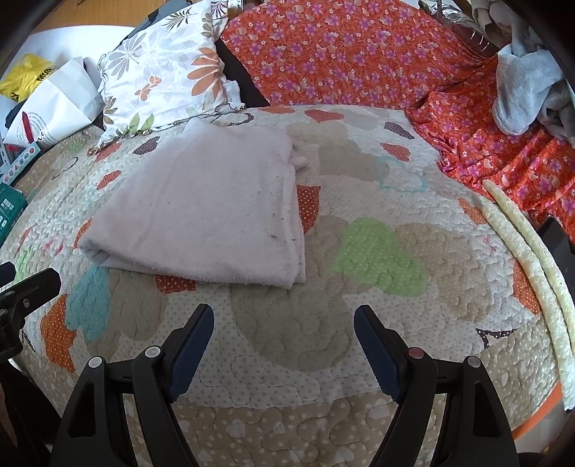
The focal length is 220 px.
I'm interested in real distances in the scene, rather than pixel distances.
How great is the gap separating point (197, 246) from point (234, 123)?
35.8 centimetres

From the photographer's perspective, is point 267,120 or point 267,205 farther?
point 267,120

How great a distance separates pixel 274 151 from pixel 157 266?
159 mm

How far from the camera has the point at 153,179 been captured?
0.209 metres

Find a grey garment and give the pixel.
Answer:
(525, 93)

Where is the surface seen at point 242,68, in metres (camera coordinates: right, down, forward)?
(-0.112, -0.483, 0.443)

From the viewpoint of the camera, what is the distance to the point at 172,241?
162 mm

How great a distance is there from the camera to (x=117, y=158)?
1.229ft

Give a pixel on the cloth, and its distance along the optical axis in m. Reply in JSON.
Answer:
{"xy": [201, 212], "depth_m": 0.181}

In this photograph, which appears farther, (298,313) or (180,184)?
(180,184)

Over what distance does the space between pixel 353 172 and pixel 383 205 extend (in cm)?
7.4

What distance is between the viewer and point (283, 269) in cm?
14.8

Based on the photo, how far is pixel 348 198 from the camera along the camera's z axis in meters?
0.245

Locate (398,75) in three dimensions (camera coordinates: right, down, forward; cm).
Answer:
(31.7, -47.9, 41.2)

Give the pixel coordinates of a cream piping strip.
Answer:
(532, 273)

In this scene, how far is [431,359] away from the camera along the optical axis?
0.061 m

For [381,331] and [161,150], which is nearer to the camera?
[381,331]

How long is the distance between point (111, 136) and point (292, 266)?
2.145 ft

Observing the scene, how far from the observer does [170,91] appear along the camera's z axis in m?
0.390

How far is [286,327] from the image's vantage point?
14.7cm
